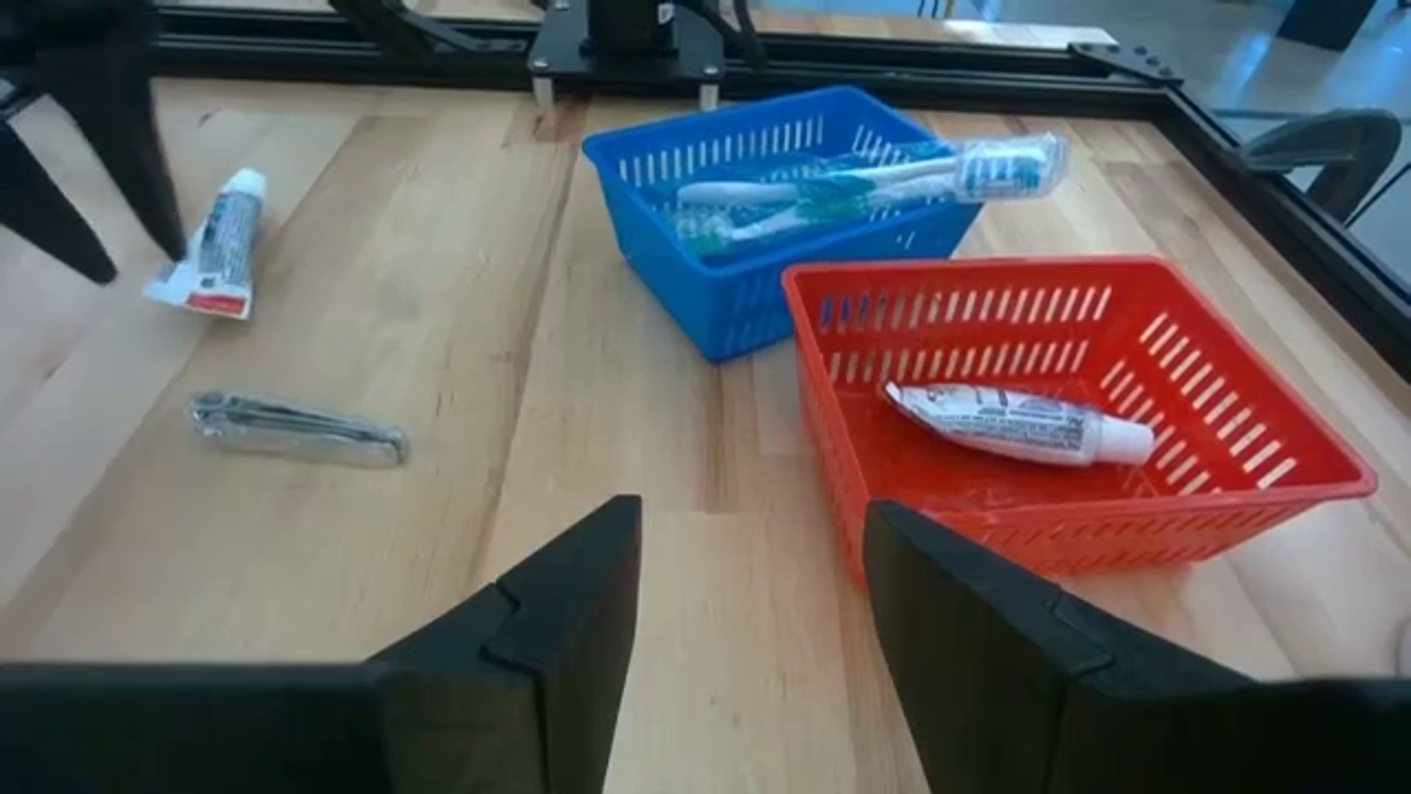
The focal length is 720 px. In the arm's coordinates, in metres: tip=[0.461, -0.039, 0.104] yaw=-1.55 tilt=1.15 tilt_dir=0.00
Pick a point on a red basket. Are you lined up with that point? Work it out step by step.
Red basket: at (1081, 409)
Going straight down, the gripper lands at: (718, 782)
Gap right in the picture ≈ 0.131 m
Gap up in the picture ≈ 0.117 m
Picture right, in the arm's axes = (cos(yaw), sin(yaw)) = (cos(-1.55), sin(-1.55)) = (0.021, -1.000)
Picture up, in the arm's axes = (-sin(yaw), cos(yaw)) = (1.000, 0.021)
Move = gap right × picture right + gap up × picture up = 0.131 × (0.021, -1.000) + 0.117 × (1.000, 0.021) = (0.120, -0.129) m
Goal = tip + move = (0.461, -0.039) + (0.120, -0.129) = (0.581, -0.168) m
Length of the move = √(0.120² + (-0.129)²) = 0.176 m
Lined up (within 0.02 m)? 0.176 ≥ 0.02, so no
